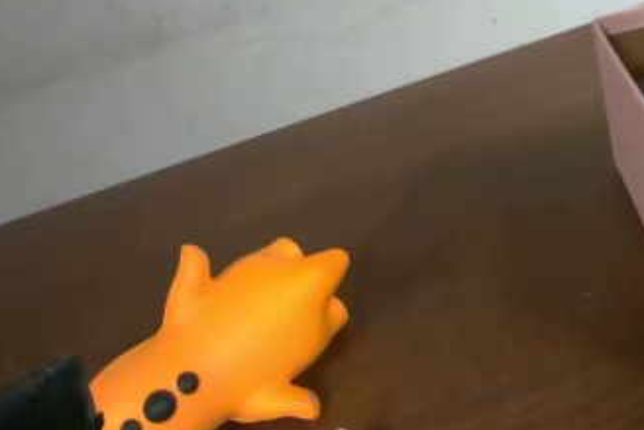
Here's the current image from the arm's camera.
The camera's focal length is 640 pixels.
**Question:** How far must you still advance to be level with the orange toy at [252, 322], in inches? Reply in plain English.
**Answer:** The along-axis distance from the fingertips to the orange toy at [252, 322] works out to 7 in.

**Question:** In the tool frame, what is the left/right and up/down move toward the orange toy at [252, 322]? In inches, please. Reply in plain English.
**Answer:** Aligning the claw with the orange toy at [252, 322] in the gripper's frame takes 3 in left and 5 in down.

